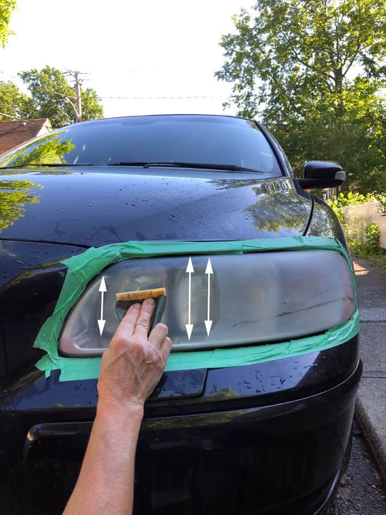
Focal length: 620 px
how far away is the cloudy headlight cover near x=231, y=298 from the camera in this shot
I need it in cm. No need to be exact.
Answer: 112
